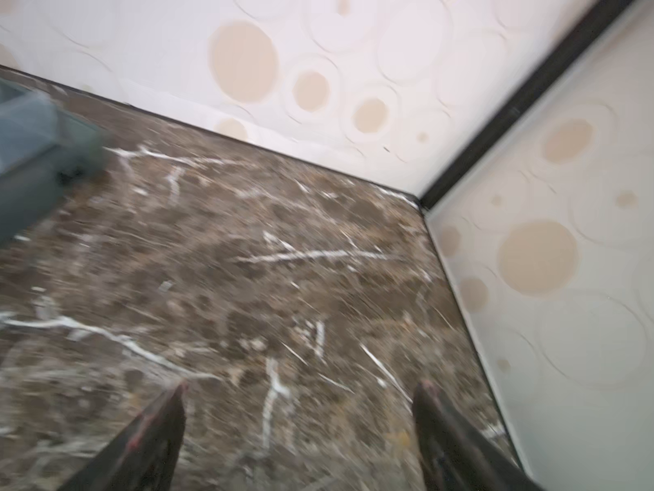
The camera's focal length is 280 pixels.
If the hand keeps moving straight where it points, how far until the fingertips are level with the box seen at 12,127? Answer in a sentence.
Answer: Along where the gripper points, the separation between its tips and the box seen at 12,127 is 23.0 cm.
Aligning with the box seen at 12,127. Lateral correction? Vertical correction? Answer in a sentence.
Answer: Aiming the tool tip at the box seen at 12,127 without moving forward requires 28.9 cm left and 6.2 cm up.
